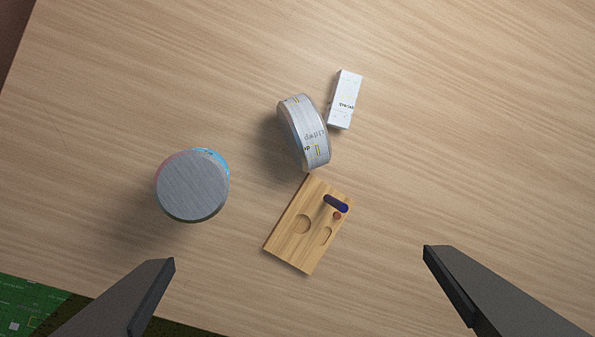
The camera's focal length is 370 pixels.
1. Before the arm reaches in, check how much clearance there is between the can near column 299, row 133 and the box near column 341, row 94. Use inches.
0.7
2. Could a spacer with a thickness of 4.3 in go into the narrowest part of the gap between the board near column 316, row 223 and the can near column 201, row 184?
nope
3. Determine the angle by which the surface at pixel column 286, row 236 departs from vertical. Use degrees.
90
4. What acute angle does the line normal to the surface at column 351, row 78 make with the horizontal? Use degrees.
90
